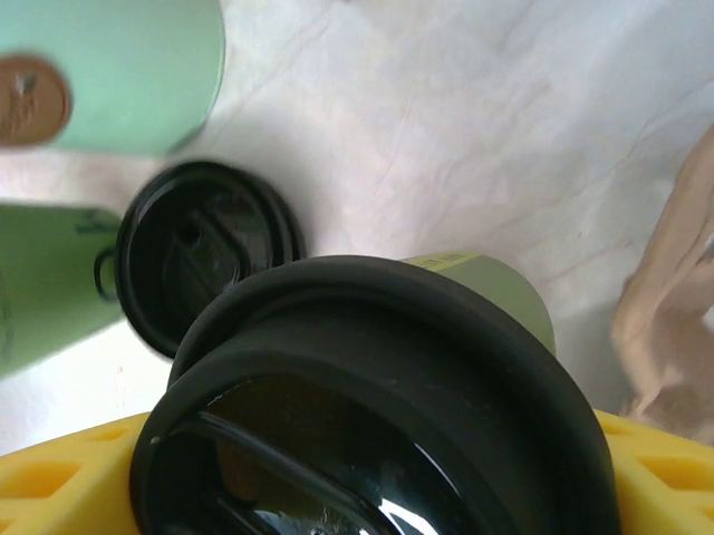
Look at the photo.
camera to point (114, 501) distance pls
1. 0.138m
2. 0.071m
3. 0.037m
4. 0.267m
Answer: 2
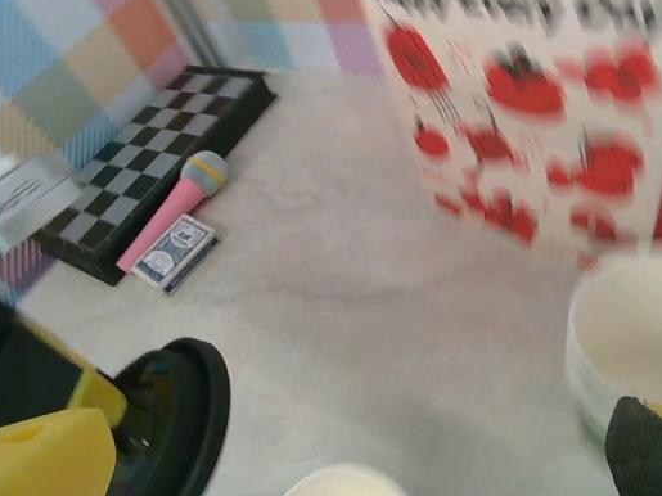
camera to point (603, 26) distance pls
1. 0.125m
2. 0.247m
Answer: 2
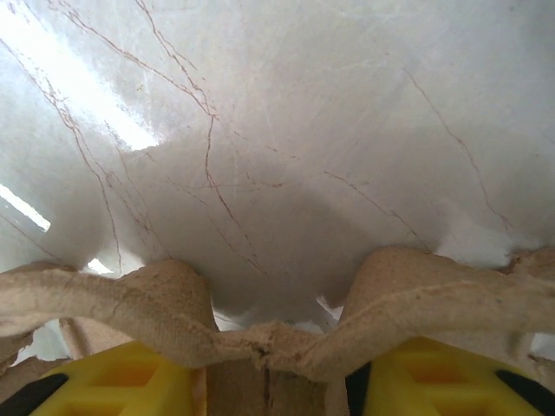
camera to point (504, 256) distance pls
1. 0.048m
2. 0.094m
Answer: 2
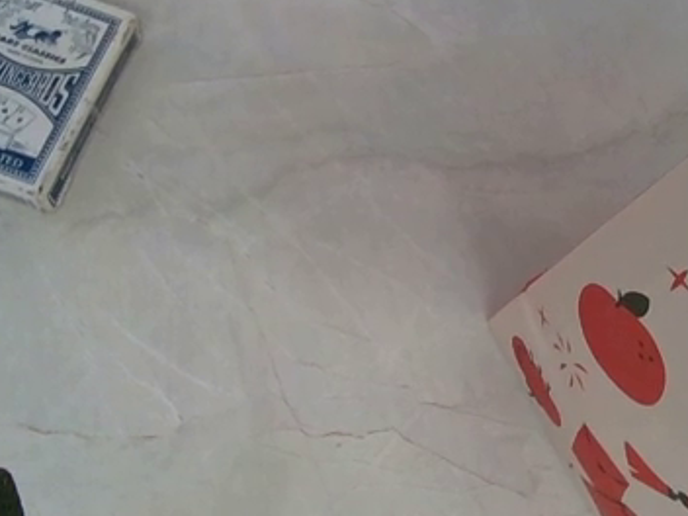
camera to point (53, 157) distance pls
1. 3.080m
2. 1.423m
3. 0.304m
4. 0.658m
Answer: 3
